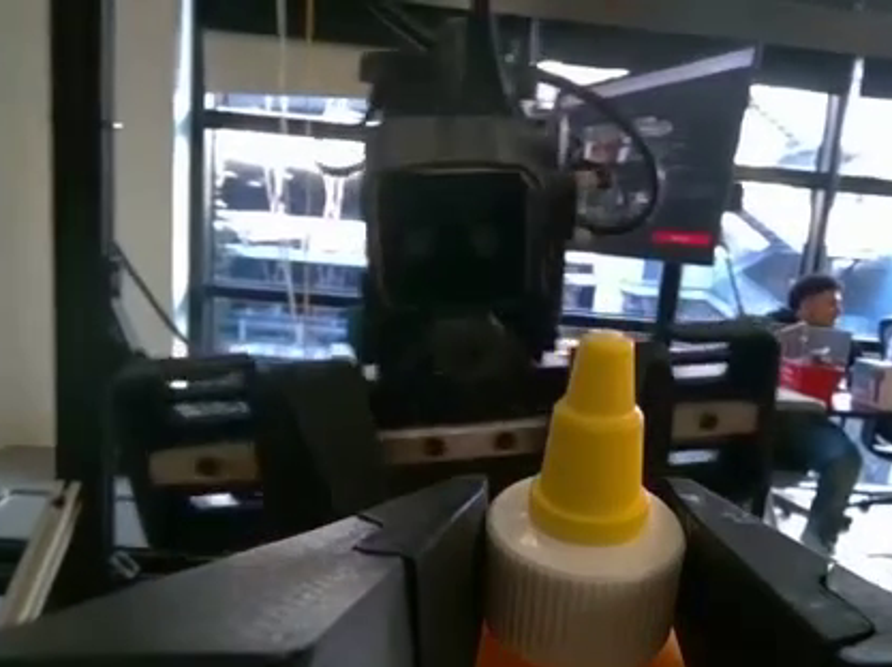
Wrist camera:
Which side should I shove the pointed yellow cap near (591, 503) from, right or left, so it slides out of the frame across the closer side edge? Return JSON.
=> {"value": "left"}
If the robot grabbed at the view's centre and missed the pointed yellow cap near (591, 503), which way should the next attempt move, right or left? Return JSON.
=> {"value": "right"}
